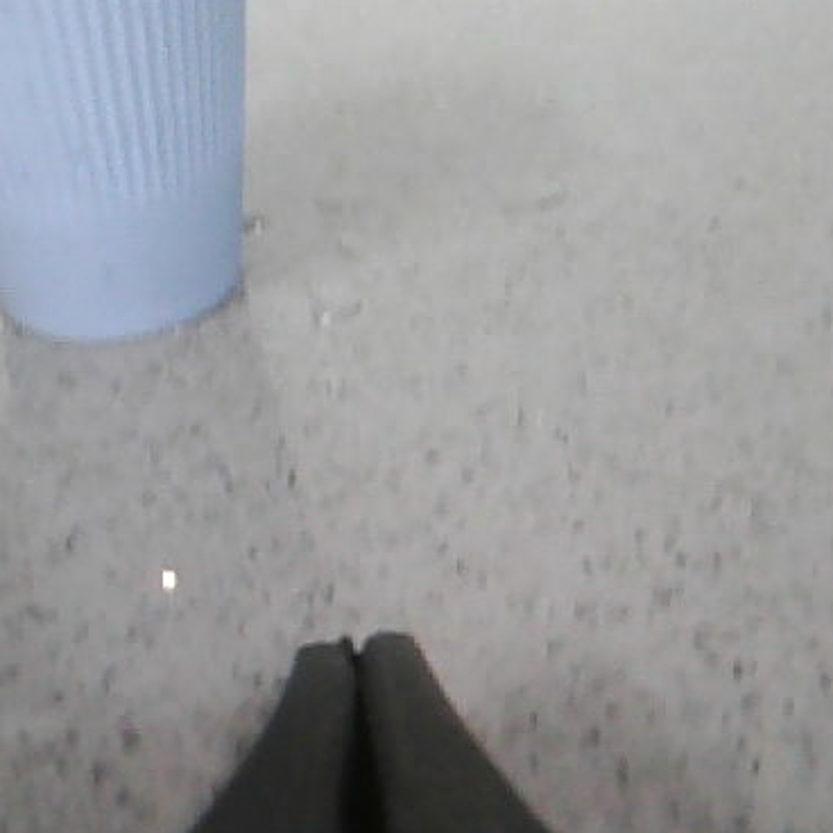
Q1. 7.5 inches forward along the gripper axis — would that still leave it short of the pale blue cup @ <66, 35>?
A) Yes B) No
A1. B

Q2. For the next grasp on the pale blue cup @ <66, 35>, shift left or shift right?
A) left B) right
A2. A

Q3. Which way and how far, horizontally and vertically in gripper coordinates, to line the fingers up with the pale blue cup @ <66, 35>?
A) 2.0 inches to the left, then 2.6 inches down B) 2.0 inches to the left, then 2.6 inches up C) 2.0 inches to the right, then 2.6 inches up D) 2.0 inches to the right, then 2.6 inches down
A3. B

